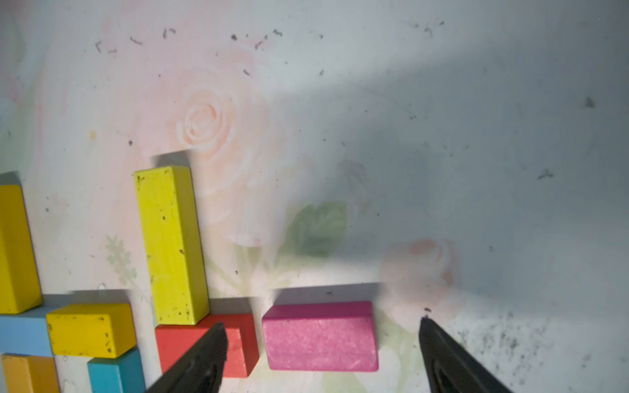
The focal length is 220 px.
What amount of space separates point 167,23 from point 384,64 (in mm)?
133

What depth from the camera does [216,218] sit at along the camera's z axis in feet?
0.46

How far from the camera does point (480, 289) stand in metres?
0.11

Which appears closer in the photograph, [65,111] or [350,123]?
[350,123]

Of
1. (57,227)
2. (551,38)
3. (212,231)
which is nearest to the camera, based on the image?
(551,38)

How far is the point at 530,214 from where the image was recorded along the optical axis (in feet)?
0.34

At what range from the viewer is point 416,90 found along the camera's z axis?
10.9 centimetres

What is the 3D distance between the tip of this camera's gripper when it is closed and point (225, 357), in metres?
0.04

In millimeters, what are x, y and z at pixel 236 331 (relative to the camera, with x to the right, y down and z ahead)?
(-45, 70, 126)

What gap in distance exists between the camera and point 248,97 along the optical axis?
0.13 metres

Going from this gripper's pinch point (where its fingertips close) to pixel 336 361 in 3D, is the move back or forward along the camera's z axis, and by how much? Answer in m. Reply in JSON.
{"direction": "forward", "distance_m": 0.019}

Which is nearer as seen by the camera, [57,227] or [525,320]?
[525,320]

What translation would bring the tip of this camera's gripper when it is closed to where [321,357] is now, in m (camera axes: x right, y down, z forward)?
(0.003, 0.026, 0.021)

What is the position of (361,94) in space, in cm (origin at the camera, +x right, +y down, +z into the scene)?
(2.4, -5.1, 11.4)

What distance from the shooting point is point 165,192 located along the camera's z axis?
0.13 meters

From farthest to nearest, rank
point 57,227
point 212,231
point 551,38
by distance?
point 57,227 → point 212,231 → point 551,38

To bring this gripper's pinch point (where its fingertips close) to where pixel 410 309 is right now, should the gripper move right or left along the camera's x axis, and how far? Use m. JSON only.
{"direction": "right", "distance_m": 0.051}

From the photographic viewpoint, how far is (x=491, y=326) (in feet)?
0.36

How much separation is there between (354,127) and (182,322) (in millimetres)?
147

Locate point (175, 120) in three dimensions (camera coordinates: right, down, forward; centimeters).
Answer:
(-8.8, -4.8, 14.0)

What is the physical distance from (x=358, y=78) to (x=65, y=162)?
21.6cm

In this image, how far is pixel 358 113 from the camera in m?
0.12

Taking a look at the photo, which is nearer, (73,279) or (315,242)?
(315,242)

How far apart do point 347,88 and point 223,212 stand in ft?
0.32

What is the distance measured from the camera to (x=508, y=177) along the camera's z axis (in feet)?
0.34

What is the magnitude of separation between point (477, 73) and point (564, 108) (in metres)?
0.04

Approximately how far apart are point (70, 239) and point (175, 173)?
0.12 m
